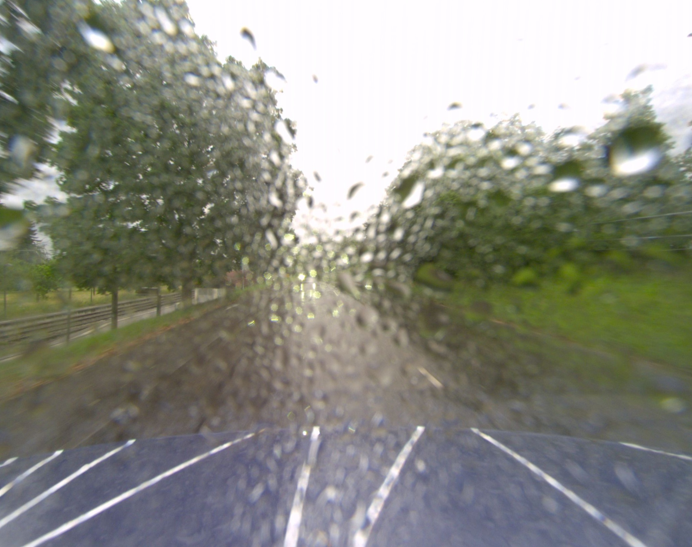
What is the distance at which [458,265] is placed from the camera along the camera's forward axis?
14.5 m

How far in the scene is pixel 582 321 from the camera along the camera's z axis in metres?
7.47

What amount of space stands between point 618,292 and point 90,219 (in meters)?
14.9

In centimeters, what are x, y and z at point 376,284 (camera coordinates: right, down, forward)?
(229, 89, 2518)

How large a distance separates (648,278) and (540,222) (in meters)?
2.99

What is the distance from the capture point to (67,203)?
10.7 meters

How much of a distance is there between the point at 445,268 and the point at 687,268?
7764mm

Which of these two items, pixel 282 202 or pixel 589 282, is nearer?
pixel 589 282

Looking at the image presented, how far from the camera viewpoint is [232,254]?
1577cm

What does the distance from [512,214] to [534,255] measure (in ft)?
5.29

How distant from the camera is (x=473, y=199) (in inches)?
523

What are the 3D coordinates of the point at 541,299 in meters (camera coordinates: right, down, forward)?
(5.60, 0.76, 9.57)

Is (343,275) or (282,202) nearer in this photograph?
(282,202)

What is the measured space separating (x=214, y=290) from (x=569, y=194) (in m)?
33.7

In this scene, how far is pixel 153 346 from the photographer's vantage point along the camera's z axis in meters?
5.91

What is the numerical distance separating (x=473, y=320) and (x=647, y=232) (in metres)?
17.4

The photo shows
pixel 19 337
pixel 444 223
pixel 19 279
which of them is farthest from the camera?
pixel 19 279

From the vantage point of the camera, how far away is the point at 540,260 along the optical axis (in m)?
10.5

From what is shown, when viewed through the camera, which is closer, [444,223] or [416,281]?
[444,223]

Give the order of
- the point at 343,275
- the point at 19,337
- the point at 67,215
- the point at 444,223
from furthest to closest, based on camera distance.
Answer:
the point at 343,275 → the point at 19,337 → the point at 444,223 → the point at 67,215

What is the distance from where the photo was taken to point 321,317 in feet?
32.4

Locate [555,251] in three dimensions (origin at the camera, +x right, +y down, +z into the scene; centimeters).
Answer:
(644, -67, 1031)

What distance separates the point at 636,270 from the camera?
8613mm
